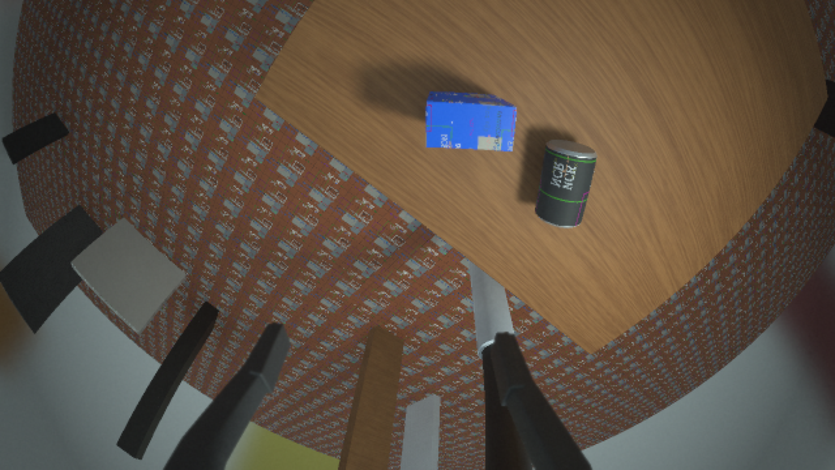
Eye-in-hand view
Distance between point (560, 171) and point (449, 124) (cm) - 17 centimetres
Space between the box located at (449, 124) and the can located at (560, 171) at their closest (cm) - 7 centimetres
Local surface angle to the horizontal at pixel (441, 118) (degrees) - 0 degrees
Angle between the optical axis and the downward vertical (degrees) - 32 degrees
